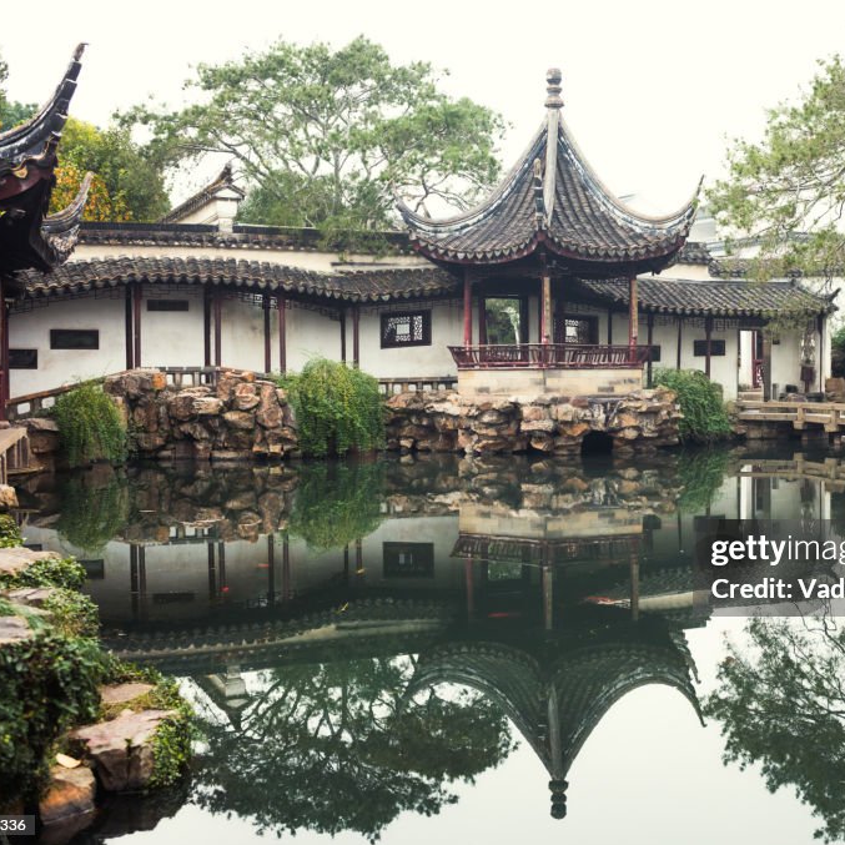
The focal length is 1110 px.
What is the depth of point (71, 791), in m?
4.285
